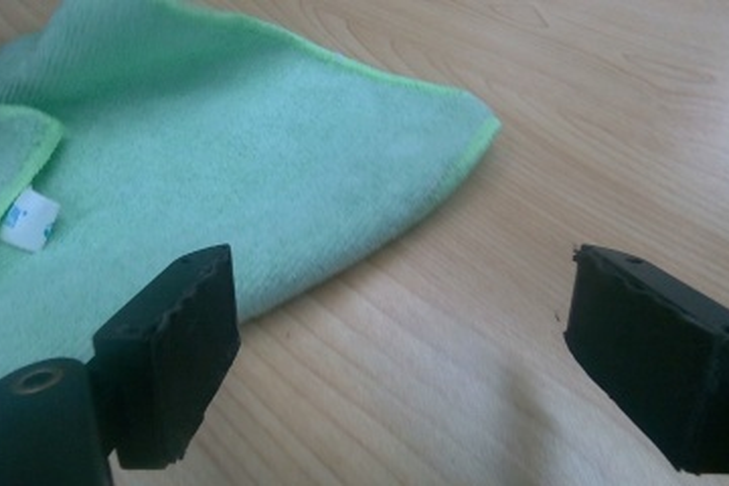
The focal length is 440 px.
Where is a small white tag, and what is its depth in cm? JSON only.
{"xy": [29, 219], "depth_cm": 16.0}
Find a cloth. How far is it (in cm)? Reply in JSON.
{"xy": [217, 152], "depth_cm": 17.9}
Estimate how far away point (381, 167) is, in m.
0.166
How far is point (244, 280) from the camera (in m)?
0.142
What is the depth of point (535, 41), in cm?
20.5
